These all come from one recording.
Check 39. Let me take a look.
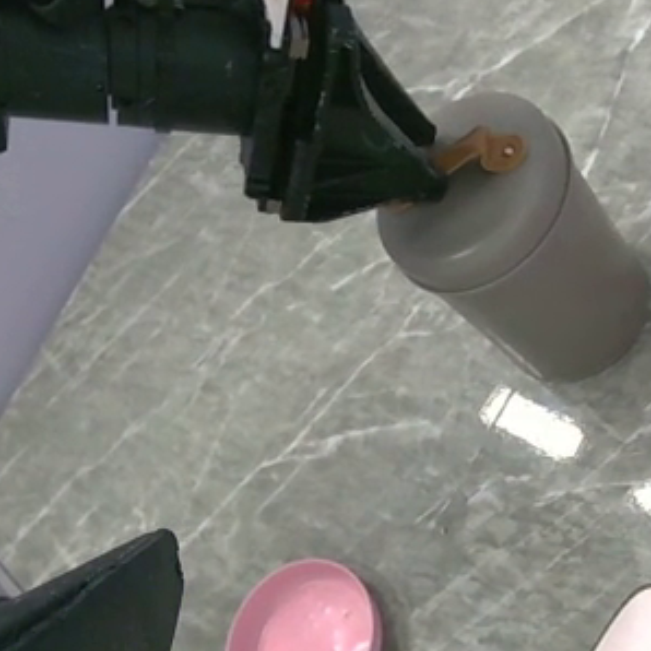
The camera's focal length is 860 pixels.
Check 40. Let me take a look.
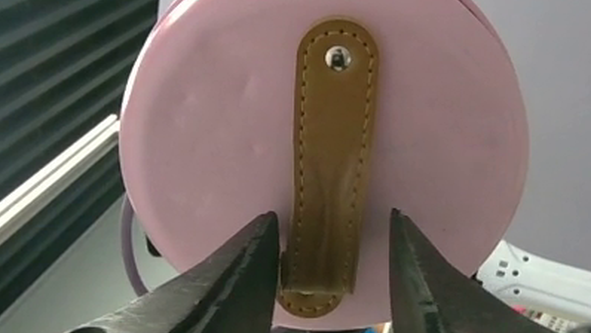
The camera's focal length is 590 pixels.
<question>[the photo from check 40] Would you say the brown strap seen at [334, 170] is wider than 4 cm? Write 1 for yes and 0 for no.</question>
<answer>0</answer>
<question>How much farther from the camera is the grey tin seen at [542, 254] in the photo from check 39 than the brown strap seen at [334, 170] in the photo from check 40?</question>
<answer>29.0 cm</answer>
